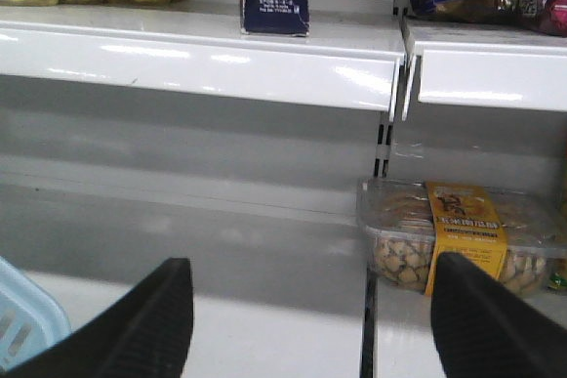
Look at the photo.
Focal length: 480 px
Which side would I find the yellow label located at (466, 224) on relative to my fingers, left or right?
right
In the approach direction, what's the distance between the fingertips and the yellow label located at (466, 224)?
373 mm
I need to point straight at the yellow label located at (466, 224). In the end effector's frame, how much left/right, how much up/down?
right: 173 mm, down: 177 mm
